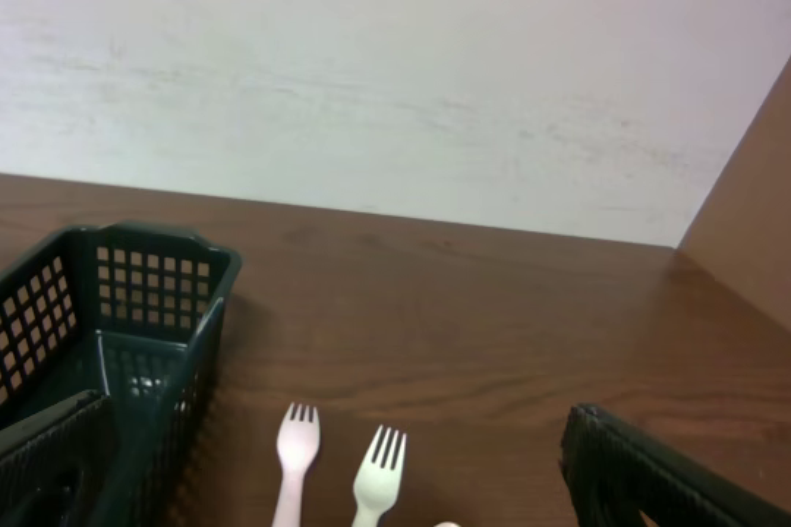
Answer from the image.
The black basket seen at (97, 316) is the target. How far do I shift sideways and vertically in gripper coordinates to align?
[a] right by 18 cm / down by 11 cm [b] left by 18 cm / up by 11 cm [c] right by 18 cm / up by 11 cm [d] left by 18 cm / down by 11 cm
d
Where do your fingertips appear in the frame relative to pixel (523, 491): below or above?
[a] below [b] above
b
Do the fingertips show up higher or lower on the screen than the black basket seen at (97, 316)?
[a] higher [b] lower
b
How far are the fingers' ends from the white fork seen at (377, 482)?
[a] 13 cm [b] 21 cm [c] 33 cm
b
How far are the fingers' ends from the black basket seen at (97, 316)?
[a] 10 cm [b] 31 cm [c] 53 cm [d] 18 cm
b
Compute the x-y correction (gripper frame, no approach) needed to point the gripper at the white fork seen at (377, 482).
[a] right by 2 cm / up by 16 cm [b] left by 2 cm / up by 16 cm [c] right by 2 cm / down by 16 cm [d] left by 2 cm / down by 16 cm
c
